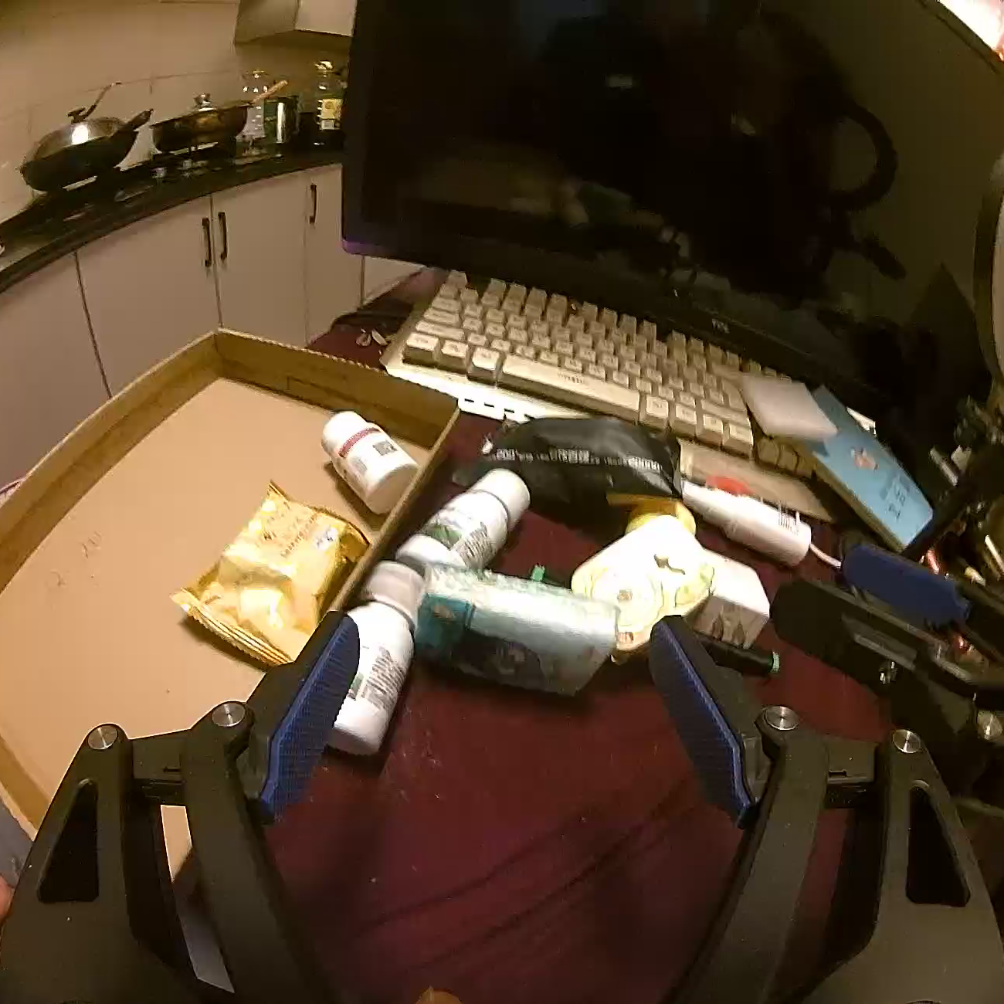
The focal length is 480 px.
**Question:** In the camera's frame, what displacement brings the small bottle at 373,465 to where the box at 733,615 is? Give left/right, up/down and forward/back. Answer in centimetres. Round it.
**Answer:** right by 18 centimetres, down by 7 centimetres and back by 2 centimetres

**Question:** Is a finger opening of 2 centimetres too small for the small bottle at 373,465?
**Answer:** yes

**Question:** Is the keyboard at 518,354 a place that the box at 733,615 reaches by moving closer to the camera or farther from the camera?
**Answer:** farther

